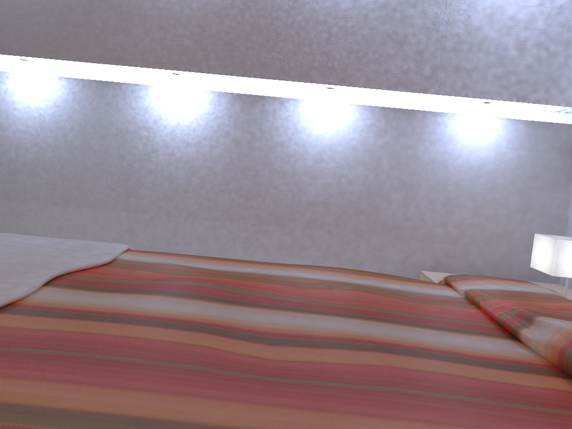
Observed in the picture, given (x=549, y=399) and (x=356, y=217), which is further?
(x=356, y=217)

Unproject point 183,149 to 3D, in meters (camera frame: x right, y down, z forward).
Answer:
(-0.66, -0.42, 3.18)

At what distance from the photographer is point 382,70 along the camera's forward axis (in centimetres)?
289

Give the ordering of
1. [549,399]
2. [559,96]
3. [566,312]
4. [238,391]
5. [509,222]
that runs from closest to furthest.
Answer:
[238,391] < [549,399] < [566,312] < [559,96] < [509,222]

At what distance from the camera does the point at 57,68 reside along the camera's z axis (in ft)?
10.4

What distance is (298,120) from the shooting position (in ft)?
10.3

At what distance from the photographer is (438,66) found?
2874 mm

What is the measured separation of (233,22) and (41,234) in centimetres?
184

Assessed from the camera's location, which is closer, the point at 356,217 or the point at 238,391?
the point at 238,391

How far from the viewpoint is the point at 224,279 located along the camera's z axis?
1.52 metres

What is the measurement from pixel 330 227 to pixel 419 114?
904 mm

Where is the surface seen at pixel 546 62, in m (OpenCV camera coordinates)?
(1.50, -0.88, 2.85)

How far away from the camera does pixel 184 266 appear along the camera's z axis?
5.39 ft

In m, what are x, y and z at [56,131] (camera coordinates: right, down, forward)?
(-1.48, -0.54, 3.20)

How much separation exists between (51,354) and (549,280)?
3.15 m

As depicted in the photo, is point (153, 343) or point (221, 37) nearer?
point (153, 343)

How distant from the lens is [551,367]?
1070 mm

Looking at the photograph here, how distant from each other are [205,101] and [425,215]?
1.58 metres

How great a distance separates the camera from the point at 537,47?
285 centimetres

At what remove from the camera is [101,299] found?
3.93 feet

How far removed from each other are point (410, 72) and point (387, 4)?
410mm

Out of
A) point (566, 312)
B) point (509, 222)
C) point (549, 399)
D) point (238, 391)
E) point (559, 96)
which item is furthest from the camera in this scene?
point (509, 222)

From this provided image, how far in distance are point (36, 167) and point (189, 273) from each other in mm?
2164
